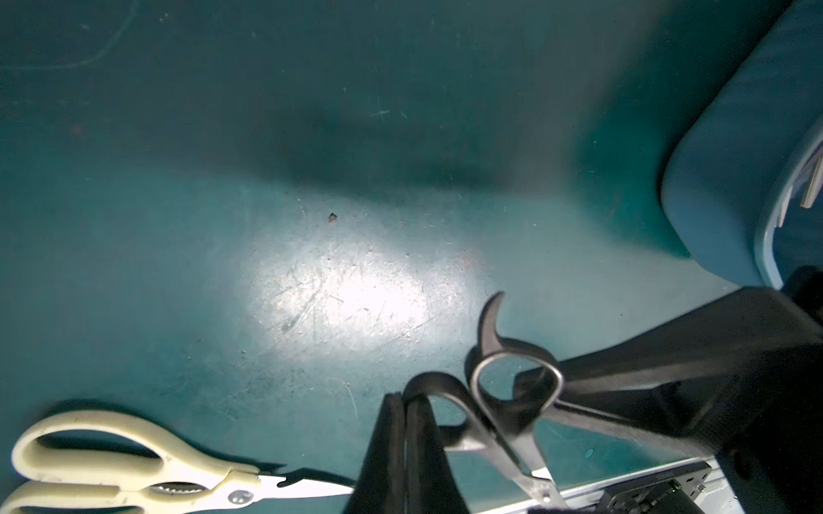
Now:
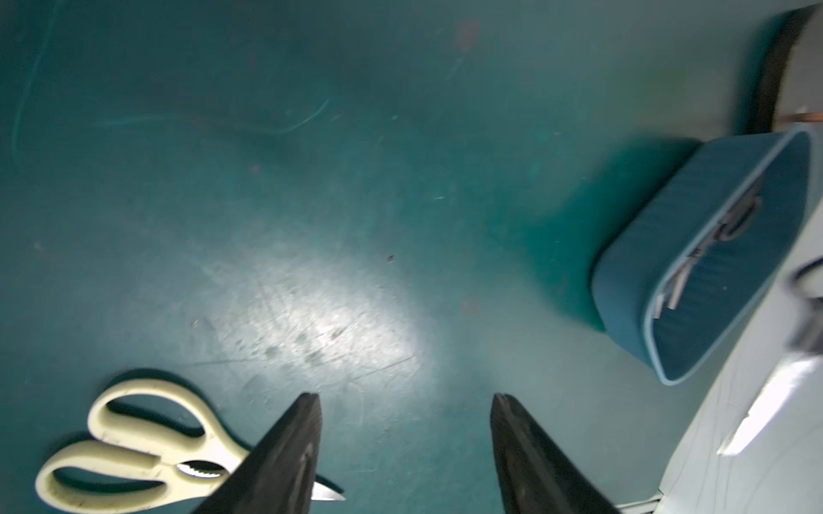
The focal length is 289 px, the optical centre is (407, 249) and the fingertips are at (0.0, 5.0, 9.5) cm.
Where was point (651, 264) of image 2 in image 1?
[772, 144]
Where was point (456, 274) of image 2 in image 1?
[440, 218]
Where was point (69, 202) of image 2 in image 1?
out of view
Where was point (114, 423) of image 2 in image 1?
[47, 462]
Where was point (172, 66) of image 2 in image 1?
out of view
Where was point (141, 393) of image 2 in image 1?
[62, 429]
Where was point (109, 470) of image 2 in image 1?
[68, 504]
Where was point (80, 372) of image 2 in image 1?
out of view
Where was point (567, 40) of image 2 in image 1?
out of view
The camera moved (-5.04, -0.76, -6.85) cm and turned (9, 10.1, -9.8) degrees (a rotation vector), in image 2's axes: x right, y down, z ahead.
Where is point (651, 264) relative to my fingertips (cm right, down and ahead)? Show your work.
Same point in image 1: (772, 144)
Lens distortion: small, but non-square pixels can throw off triangulation
Depth ≈ 24.5 cm
Right of the camera = (x - centre x) · depth / focal length = (651 - 407) · 24.5 / 289 = 20.7 cm
Down from the camera = (y - centre y) · depth / focal length = (264 - 249) · 24.5 / 289 = 1.3 cm
From the fingertips = (right, down, depth) - fingertips = (20.7, 1.3, 24.5) - (0.0, 5.0, 9.5) = (20.7, -3.7, 15.0) cm
Between the fingers? no
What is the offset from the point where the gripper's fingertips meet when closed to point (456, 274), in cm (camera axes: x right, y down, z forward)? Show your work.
Same point in image 1: (440, 218)
Lens distortion: small
With the camera's turn undone = (440, 218) rotated by (-9, -10.1, 9.8) degrees = (390, 265)
Parallax in x = 390 - 456 = -66 px
Pixels from centre = 390 - 407 = -17 px
Depth = (focal length · move right - pixels from centre · move ahead) / parallax = (289 · (-5.04) - (-17) · (-6.85)) / (-66) = (-1456.56 - 116.45) / (-66) = -1573.01 / (-66) = 23.8 cm
Right of the camera ≈ 4.0 cm
Down from the camera ≈ 1.9 cm
From the fingertips = (right, down, depth) - fingertips = (4.0, 1.9, 23.8) - (0.0, 5.0, 9.5) = (4.0, -3.1, 14.3) cm
Between the fingers? no
